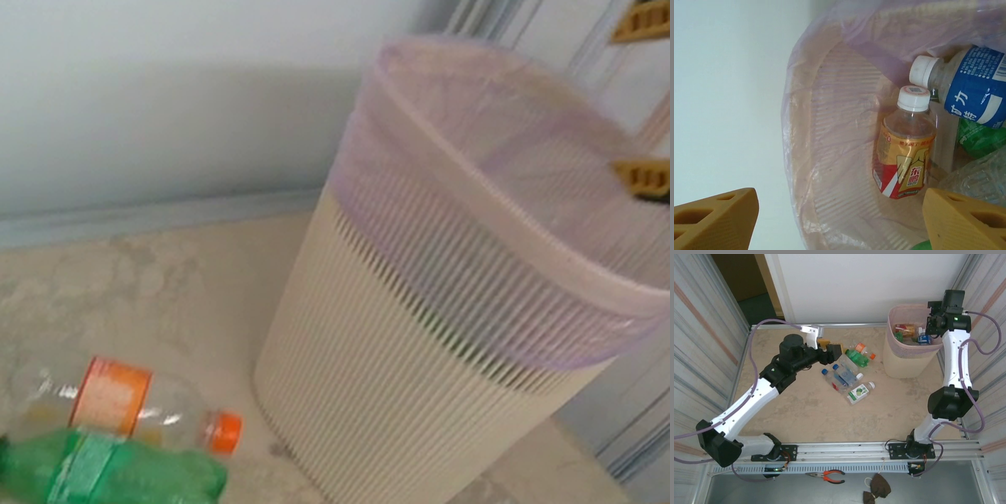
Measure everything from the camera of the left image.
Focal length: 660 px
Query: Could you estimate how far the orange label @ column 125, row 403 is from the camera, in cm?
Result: Depth: 44.5 centimetres.
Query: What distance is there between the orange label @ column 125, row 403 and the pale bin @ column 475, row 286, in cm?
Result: That's roughly 24.7 centimetres.
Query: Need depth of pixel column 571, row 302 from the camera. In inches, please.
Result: Looks like 13.2 inches.
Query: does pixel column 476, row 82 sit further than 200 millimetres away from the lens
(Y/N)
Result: Y.
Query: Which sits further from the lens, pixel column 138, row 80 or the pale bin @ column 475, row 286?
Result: I'd go with pixel column 138, row 80.
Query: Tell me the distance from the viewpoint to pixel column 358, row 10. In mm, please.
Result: It's roughly 770 millimetres from the lens.
